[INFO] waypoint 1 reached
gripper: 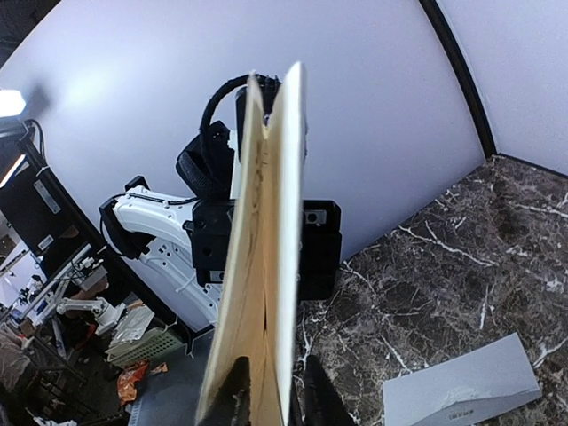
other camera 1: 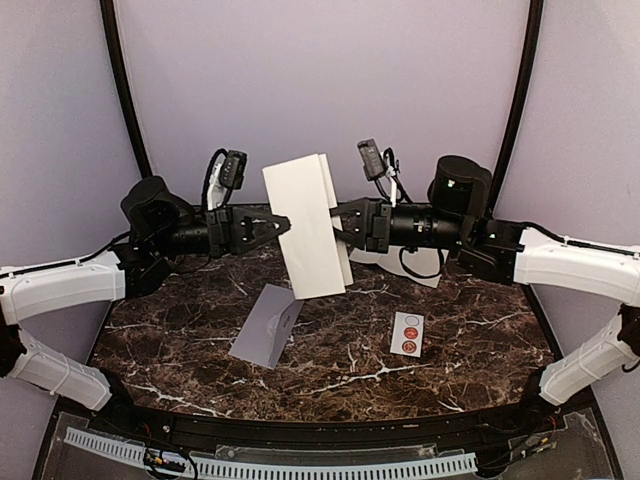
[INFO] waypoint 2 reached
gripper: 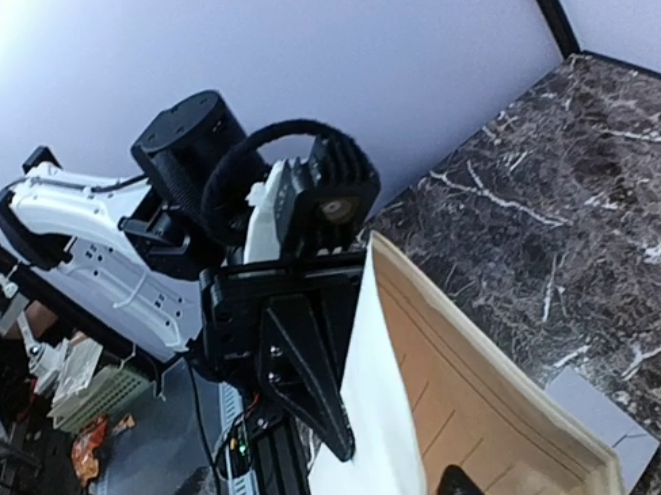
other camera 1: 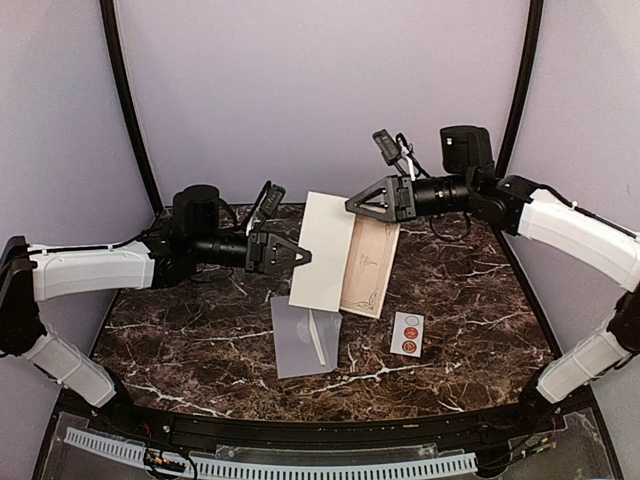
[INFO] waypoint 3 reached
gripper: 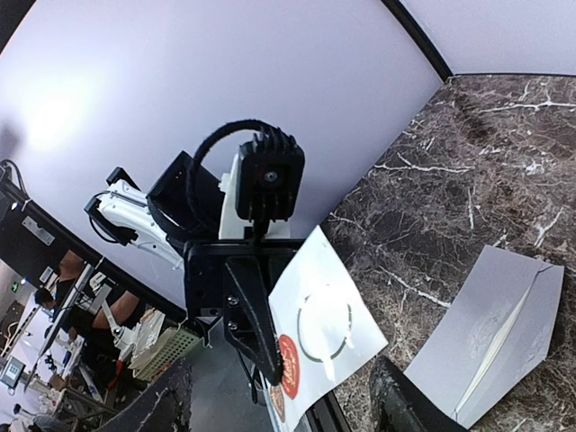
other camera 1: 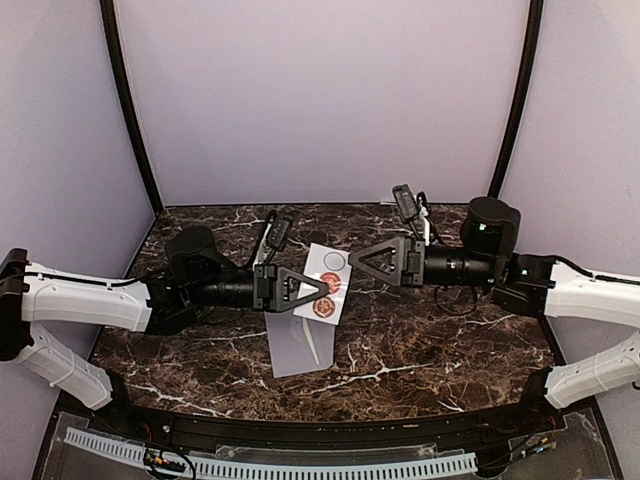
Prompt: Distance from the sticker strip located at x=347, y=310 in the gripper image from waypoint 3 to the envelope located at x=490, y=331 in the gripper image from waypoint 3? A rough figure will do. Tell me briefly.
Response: 30cm or so.

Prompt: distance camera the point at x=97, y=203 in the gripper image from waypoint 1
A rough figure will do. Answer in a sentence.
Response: It's roughly 65cm from the lens.

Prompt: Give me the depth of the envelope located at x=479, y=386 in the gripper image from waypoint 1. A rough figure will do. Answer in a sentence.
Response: Its depth is about 30cm.

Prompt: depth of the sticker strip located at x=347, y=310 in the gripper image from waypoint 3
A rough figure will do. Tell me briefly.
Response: Roughly 11cm.

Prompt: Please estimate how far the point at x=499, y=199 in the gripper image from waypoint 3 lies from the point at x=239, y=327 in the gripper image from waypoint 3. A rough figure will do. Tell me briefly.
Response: About 42cm apart.

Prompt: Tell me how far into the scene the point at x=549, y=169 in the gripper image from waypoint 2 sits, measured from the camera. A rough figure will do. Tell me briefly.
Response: Around 57cm.

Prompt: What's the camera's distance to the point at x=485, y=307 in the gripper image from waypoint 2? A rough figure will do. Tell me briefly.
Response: 51cm or so.

